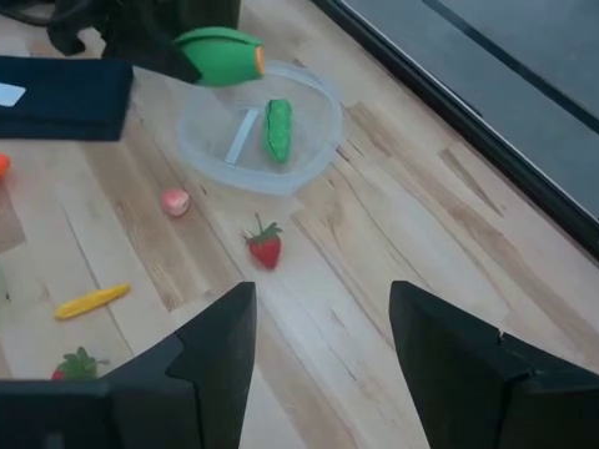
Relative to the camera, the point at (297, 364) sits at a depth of 36.5 cm.
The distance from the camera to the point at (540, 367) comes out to 6.3 cm.
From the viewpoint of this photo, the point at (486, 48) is 207.0 cm away.
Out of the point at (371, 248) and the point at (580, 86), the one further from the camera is the point at (580, 86).
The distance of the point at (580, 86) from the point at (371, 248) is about 210.7 cm.
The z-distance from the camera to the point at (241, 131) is 48.5 cm.
